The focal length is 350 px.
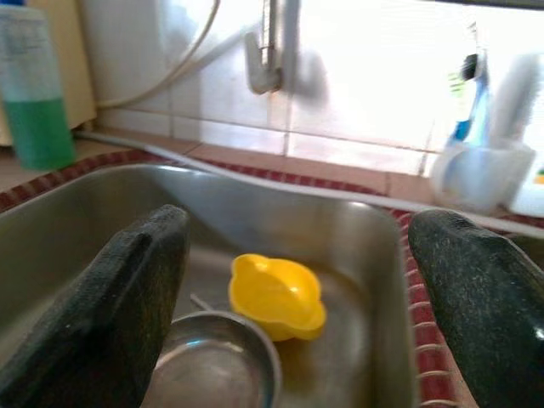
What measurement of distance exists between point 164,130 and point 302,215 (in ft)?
0.88

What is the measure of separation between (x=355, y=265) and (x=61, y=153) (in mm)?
375

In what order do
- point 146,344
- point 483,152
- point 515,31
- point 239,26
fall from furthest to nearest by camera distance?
point 239,26, point 515,31, point 483,152, point 146,344

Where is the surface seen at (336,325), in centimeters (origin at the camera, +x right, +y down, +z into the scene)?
(7.4, 14.2, 38.7)

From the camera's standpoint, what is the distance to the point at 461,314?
7.5 centimetres

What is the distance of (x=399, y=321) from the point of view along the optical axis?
261 mm

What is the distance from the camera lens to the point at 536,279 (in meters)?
0.06

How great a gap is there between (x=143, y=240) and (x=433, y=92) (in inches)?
16.94

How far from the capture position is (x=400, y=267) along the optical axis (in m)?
0.30

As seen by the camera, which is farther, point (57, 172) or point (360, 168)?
point (360, 168)

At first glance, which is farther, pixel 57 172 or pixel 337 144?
pixel 337 144

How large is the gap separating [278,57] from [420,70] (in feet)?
0.57

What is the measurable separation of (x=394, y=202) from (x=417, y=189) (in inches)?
2.56

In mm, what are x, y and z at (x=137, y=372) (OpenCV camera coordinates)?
(-26, 34, 67)

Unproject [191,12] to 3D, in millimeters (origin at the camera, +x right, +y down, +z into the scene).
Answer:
(-106, -252, 454)

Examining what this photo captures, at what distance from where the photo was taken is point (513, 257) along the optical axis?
0.07 meters

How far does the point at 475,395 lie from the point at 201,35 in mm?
461

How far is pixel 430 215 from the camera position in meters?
0.09

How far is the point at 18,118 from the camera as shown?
1.221 feet

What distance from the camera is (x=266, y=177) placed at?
427 mm

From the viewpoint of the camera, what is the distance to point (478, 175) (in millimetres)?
334

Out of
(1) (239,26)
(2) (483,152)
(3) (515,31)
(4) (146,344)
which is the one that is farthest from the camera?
(1) (239,26)

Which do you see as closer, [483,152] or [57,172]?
[483,152]
